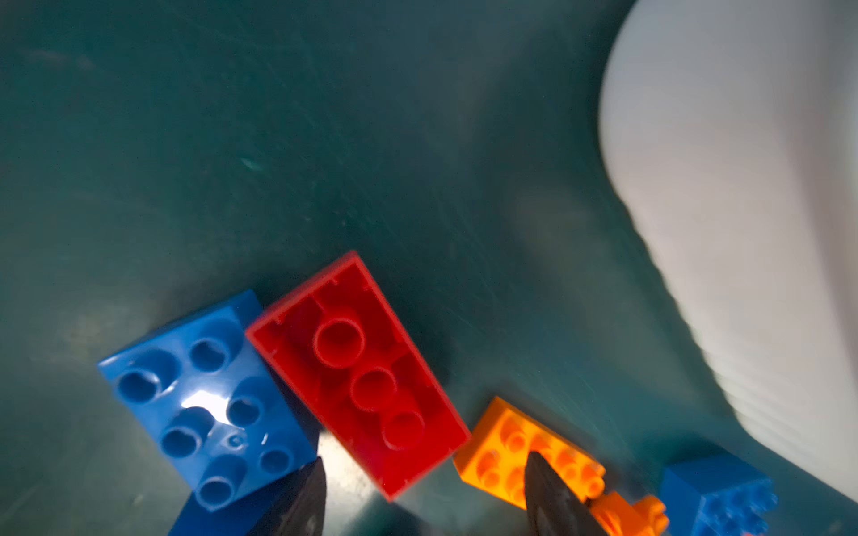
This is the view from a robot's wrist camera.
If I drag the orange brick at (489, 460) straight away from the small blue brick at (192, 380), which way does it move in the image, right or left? right
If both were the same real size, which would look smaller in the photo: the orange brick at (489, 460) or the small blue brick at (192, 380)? the orange brick
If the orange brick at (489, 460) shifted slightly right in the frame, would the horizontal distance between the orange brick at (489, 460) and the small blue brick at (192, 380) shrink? no
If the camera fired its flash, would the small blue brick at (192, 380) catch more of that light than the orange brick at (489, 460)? yes
